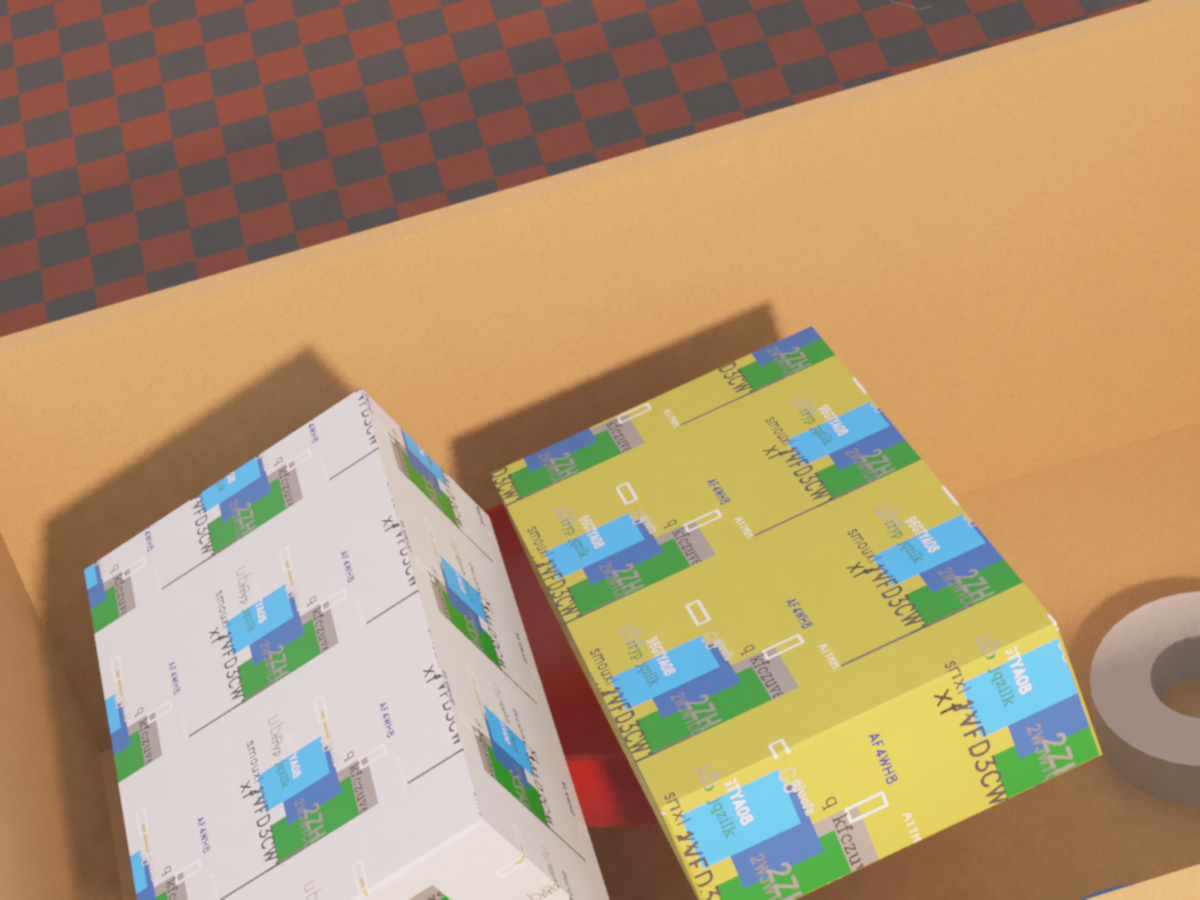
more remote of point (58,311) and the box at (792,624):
point (58,311)
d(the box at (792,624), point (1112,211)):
24.9 centimeters
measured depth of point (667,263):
88.0 centimeters
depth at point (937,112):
86.7 centimeters
